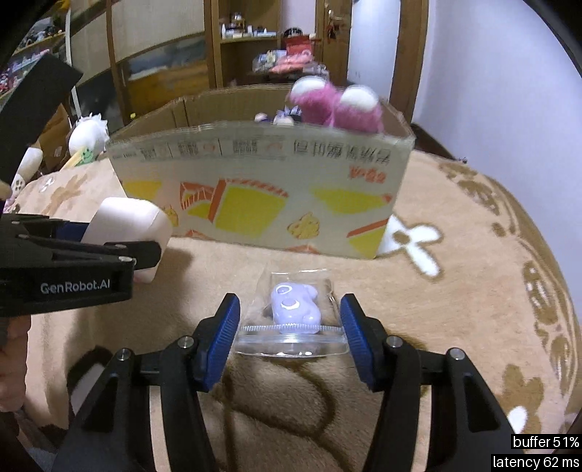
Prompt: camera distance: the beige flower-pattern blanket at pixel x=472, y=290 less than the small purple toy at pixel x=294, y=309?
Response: nope

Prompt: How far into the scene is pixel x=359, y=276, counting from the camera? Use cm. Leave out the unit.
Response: 17.6

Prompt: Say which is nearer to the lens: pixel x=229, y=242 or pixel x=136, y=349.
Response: pixel x=136, y=349

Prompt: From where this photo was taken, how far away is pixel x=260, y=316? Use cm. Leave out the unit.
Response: 15.4

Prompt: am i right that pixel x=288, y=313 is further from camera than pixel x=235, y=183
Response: nope

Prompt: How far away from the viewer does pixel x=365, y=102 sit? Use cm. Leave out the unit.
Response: 9.4

